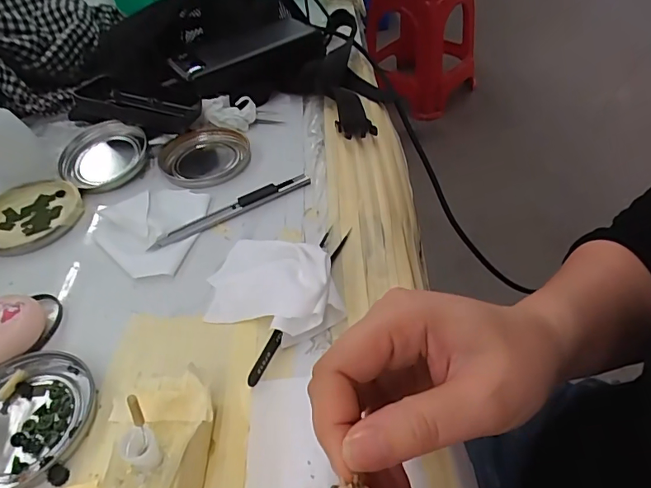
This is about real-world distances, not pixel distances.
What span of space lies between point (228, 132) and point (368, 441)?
13.53 inches

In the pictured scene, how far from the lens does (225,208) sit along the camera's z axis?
366 millimetres

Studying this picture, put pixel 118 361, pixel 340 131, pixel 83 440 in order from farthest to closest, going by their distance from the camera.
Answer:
pixel 340 131, pixel 118 361, pixel 83 440

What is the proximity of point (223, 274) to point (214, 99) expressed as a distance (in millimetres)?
211

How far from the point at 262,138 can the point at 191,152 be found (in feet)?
0.221

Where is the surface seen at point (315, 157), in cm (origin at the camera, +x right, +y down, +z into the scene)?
(-0.8, -7.6, 41.1)

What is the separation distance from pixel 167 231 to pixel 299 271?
4.78 inches

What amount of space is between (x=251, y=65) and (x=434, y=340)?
1.232 feet

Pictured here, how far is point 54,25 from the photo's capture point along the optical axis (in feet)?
1.773

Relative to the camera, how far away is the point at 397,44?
2.336 meters

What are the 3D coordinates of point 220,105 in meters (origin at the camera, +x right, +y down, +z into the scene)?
(-0.100, -0.132, 0.449)

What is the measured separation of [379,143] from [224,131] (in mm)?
147

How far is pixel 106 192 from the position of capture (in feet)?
1.318

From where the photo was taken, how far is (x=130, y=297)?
0.316m

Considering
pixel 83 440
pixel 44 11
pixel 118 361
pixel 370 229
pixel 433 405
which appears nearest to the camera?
pixel 433 405

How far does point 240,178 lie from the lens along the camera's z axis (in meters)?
0.399

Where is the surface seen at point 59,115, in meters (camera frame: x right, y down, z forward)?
(-0.272, -0.132, 0.489)

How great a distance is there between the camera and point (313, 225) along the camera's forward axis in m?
0.352

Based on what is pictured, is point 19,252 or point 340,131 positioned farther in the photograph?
point 340,131

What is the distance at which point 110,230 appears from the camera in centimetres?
35.5

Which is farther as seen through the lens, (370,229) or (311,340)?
(370,229)

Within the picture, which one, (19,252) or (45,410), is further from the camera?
(19,252)

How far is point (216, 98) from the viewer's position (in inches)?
17.67
